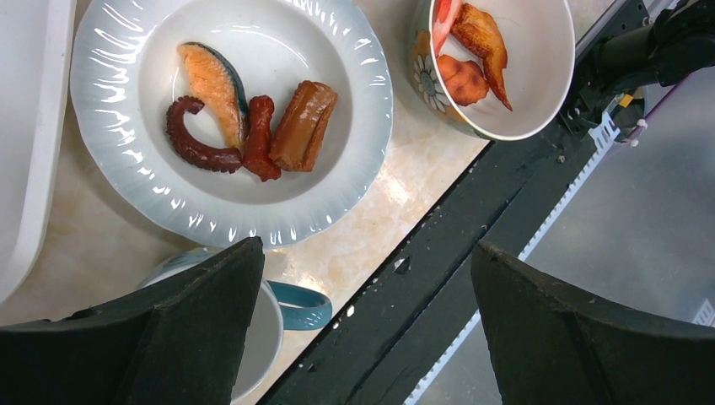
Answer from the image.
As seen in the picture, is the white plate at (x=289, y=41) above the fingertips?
yes
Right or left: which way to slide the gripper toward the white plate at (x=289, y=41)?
left
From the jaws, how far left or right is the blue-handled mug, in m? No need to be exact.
0.04 metres left
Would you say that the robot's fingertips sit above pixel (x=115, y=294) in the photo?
yes
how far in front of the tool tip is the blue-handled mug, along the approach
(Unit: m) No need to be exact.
0.01 metres
